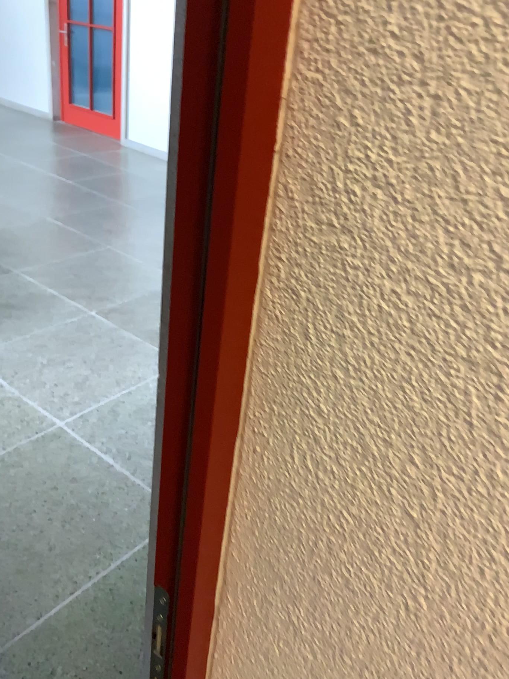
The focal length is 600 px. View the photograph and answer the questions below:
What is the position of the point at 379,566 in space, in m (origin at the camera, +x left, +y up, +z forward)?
(-0.08, -0.14, 0.37)

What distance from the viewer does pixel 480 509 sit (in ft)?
1.01

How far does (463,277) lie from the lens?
28cm

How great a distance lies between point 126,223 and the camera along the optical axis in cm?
444

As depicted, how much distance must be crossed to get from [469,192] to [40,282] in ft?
11.4

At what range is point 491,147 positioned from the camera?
25cm

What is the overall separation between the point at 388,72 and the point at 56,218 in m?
4.46

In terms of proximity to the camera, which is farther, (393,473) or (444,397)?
(393,473)

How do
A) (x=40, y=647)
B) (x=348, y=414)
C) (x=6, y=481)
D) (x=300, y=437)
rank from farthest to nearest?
(x=6, y=481) > (x=40, y=647) > (x=300, y=437) > (x=348, y=414)

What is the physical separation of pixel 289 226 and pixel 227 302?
0.06 m

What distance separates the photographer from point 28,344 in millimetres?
2878

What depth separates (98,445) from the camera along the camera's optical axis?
230 cm

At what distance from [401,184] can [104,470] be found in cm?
207

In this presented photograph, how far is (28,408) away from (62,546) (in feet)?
2.47

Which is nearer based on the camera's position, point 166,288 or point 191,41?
point 191,41

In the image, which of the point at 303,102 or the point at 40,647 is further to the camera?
the point at 40,647

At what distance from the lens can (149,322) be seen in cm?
324

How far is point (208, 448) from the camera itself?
42cm

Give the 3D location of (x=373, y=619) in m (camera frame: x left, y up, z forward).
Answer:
(-0.08, -0.18, 0.39)

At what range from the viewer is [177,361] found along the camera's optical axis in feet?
1.35

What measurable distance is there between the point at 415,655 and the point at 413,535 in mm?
87

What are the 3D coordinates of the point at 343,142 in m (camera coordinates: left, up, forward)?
(-0.04, 0.10, 0.30)

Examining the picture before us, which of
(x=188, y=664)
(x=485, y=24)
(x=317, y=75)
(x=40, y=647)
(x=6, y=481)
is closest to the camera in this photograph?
(x=485, y=24)
